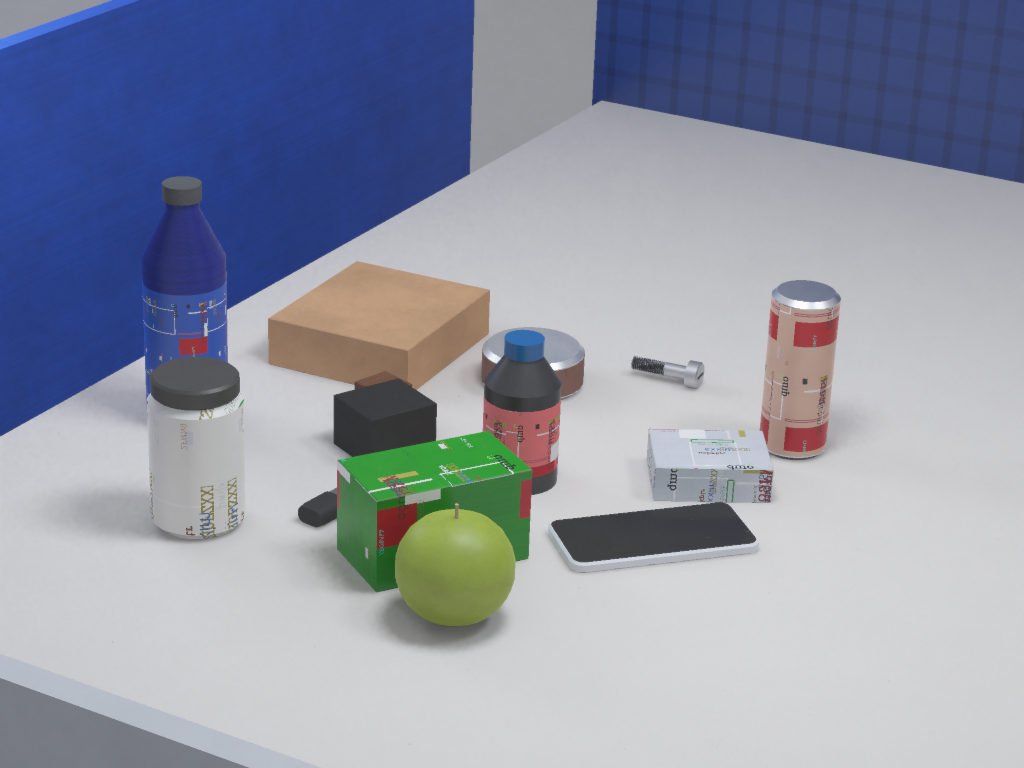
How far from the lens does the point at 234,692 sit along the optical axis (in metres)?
1.476

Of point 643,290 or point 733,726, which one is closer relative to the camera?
point 733,726

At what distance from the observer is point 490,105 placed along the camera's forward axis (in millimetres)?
5588

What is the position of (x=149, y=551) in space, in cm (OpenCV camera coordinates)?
(-25.8, 11.9, 164.0)

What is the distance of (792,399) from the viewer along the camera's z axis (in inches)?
70.21

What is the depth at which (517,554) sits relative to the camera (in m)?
1.642

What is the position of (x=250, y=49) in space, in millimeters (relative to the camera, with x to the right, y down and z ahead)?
(-261, -334, 2306)

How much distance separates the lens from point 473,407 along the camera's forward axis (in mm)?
1877

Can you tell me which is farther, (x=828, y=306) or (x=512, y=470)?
(x=828, y=306)

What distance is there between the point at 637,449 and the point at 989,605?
1.077 ft

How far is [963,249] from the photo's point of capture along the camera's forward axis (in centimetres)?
224.2

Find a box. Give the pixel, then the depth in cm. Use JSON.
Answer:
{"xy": [378, 325], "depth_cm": 191.5}

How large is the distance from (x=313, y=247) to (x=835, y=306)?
2.878 ft

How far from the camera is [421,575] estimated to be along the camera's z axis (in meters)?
1.523

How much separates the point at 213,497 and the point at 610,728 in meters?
0.360

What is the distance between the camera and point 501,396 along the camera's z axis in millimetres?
1708

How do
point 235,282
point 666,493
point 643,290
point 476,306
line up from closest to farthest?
point 666,493 → point 476,306 → point 643,290 → point 235,282

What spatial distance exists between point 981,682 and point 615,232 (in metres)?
0.837
